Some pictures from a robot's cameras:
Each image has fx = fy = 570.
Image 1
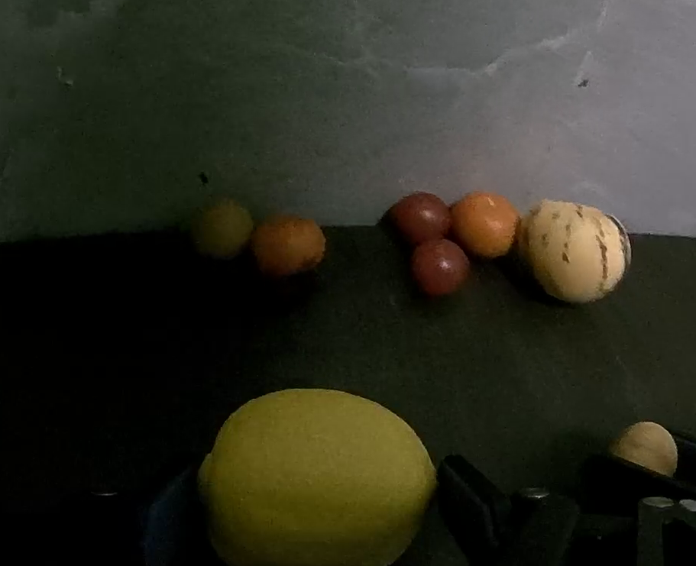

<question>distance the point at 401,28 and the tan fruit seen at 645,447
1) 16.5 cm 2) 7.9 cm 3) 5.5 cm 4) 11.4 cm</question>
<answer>1</answer>
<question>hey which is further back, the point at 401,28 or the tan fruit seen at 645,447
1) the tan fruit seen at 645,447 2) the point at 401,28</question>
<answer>2</answer>
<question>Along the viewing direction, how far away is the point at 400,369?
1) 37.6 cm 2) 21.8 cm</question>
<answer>2</answer>
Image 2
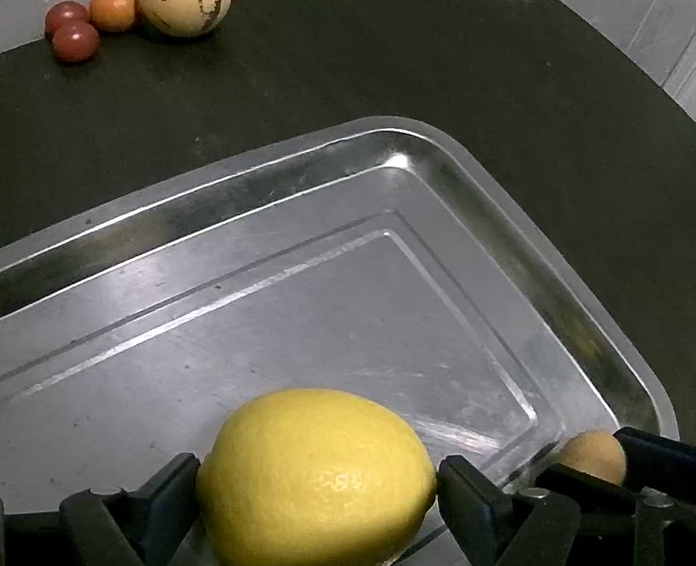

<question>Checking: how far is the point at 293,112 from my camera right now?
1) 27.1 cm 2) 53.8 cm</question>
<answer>1</answer>
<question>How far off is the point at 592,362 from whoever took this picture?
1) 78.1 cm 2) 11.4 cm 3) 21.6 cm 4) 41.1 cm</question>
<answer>3</answer>
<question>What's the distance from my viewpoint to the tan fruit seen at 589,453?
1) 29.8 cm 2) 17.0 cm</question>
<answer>2</answer>
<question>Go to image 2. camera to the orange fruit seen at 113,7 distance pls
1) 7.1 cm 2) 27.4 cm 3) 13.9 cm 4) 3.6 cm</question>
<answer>2</answer>
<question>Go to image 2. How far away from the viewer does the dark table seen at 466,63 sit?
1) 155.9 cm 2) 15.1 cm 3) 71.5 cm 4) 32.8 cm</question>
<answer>4</answer>
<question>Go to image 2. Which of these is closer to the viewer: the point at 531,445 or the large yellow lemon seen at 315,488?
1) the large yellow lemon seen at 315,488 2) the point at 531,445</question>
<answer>1</answer>
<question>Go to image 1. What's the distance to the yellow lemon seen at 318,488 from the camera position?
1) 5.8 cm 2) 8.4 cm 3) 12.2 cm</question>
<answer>3</answer>
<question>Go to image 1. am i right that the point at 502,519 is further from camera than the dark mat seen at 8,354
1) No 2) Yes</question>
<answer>1</answer>
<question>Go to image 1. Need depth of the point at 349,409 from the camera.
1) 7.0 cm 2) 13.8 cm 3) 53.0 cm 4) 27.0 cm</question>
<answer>2</answer>
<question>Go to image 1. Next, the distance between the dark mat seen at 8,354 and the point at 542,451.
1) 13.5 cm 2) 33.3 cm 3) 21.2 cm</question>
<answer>3</answer>
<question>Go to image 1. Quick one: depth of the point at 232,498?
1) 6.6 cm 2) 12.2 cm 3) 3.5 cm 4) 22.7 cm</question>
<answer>2</answer>
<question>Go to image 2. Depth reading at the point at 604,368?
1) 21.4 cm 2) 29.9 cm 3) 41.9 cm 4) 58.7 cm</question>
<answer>1</answer>
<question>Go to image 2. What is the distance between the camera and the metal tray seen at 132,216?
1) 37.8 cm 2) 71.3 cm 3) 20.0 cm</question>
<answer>3</answer>
